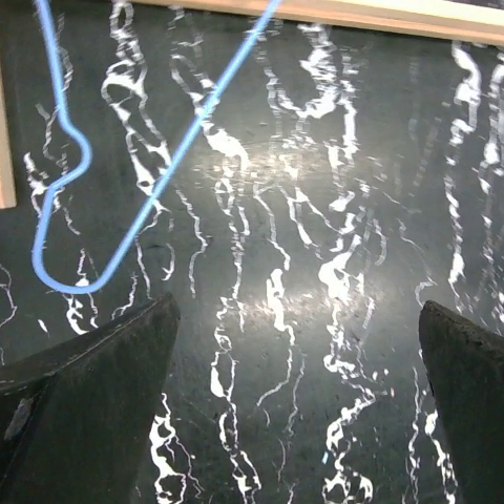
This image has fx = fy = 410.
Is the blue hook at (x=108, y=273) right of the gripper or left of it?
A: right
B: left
B: left
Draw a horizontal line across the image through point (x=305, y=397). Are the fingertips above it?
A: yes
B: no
A: yes
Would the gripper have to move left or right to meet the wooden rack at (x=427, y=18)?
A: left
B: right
B: right
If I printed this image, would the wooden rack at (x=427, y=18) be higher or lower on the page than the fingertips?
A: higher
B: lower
A: higher
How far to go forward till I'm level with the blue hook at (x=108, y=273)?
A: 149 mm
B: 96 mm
B: 96 mm
